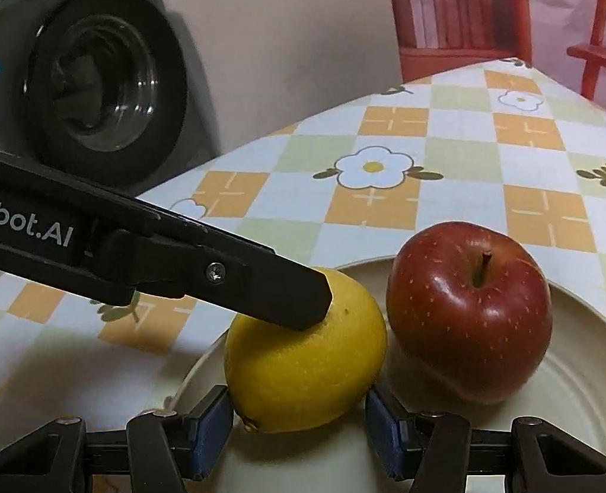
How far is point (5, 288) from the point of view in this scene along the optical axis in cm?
30.4

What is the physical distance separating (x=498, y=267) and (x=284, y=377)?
8.2cm

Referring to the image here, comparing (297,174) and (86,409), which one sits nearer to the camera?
(86,409)

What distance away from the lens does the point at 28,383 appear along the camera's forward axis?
22.3cm

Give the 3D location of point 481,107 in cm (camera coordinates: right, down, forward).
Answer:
(15.6, -12.5, 35.6)

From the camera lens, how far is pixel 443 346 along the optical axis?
0.460 ft

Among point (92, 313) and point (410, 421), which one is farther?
point (92, 313)

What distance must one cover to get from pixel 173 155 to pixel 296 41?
444 mm

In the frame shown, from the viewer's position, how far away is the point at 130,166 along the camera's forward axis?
96.4cm

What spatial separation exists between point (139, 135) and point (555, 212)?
37.56 inches

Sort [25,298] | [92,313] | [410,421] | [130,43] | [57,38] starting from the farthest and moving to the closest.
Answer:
[130,43] > [57,38] > [25,298] > [92,313] > [410,421]

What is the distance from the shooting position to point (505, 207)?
0.254 metres

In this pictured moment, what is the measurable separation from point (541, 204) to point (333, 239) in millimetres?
134

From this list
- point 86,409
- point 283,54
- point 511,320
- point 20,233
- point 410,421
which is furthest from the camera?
point 283,54

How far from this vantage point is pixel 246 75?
114.2 centimetres

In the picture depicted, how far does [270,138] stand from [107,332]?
8.36 inches

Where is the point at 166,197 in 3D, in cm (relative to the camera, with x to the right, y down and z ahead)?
(-10.7, -3.9, 33.7)

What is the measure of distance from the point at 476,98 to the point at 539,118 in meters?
0.064

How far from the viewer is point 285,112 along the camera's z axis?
46.82 inches

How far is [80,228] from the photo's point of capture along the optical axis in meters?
0.074

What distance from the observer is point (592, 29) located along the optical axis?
1.674ft

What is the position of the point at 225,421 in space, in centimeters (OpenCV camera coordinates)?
(-2.3, 5.2, 12.4)

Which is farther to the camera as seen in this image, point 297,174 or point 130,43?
point 130,43
